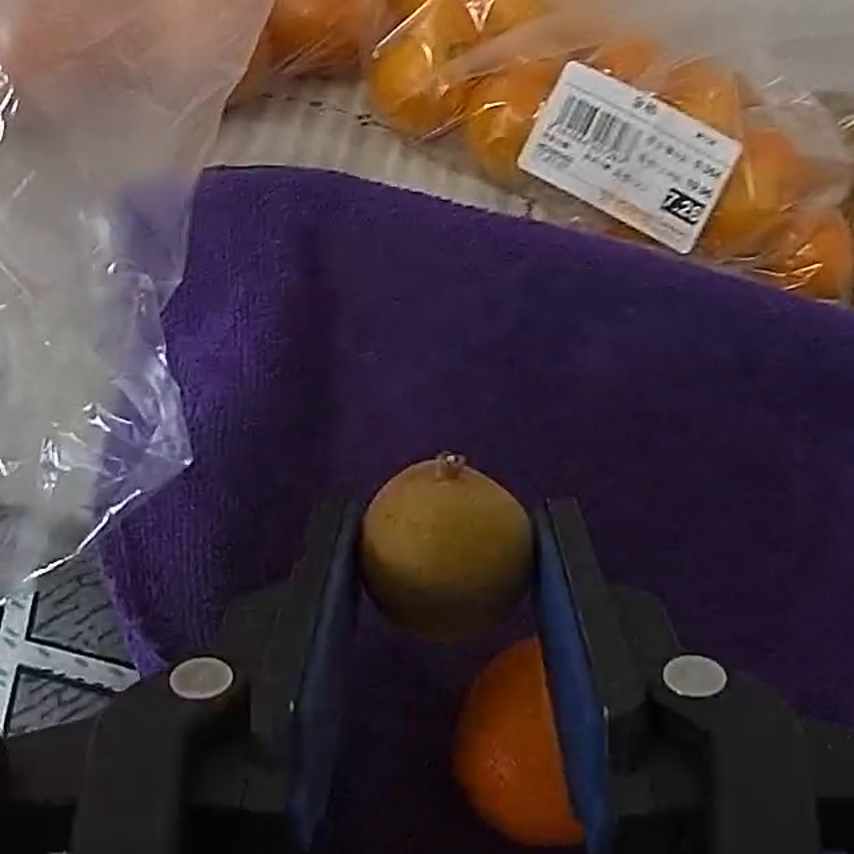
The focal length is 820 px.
* **the small yellow-green fruit width across:** 1.0 inches
* **closest between the small yellow-green fruit and the purple towel:** The small yellow-green fruit
* **Euclidean distance the purple towel at column 724, row 351 to the small yellow-green fruit at column 446, row 546:** 4.5 inches
